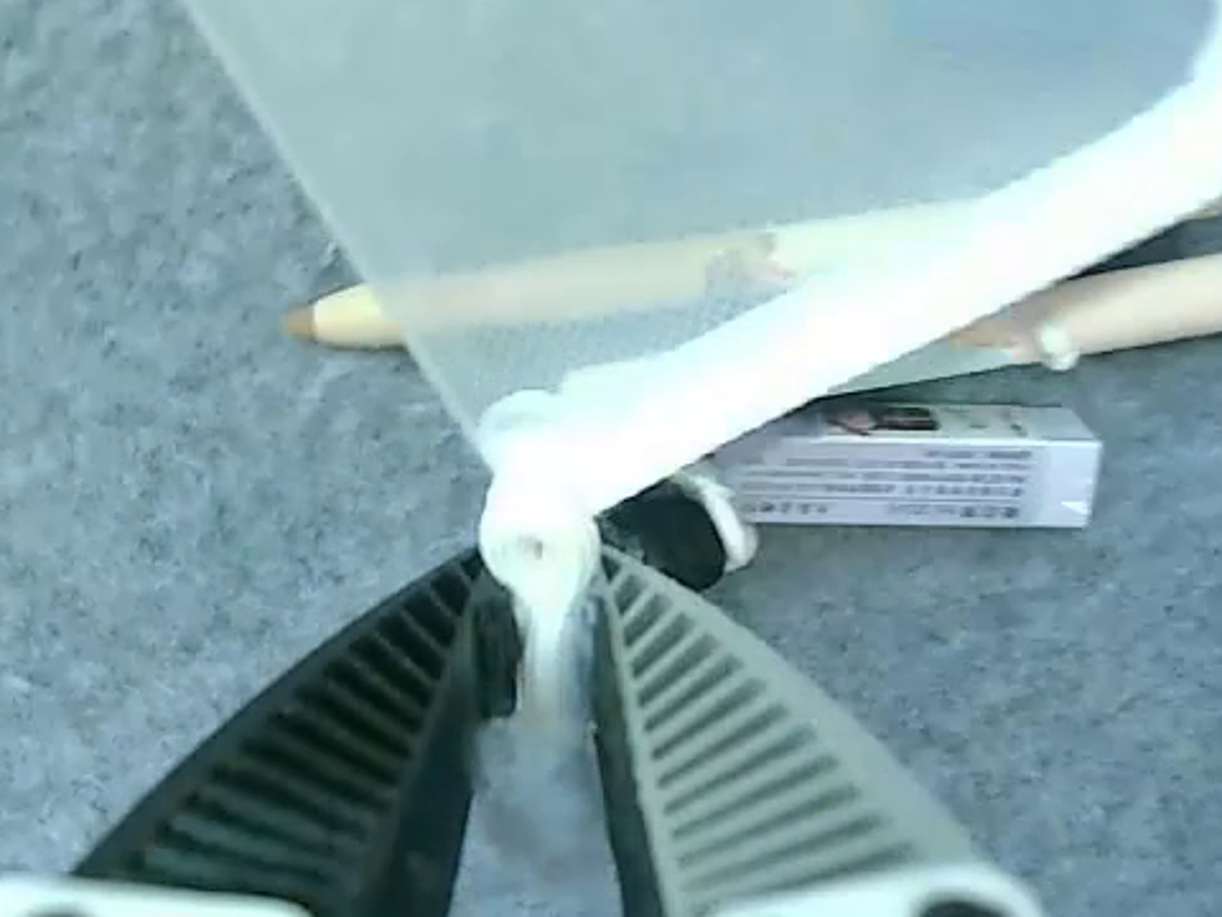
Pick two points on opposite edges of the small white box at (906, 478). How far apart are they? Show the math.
Physical size ≈ 2.0 cm
Opposite edges: (906, 527), (908, 404)
Apparent size = √((908 − 906)² + (527 − 404)²) = 123 px
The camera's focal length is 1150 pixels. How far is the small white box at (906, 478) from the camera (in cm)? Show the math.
Depth = focal length × physical size ÷ apparent size = 1150 × 2.0 ÷ 123 = 18.7 cm
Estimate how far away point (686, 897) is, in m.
0.082
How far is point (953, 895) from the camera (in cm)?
7.7
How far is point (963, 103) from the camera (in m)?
0.173
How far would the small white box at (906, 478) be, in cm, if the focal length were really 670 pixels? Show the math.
Depth = focal length × physical size ÷ apparent size = 670 × 2.0 ÷ 123 = 10.9 cm
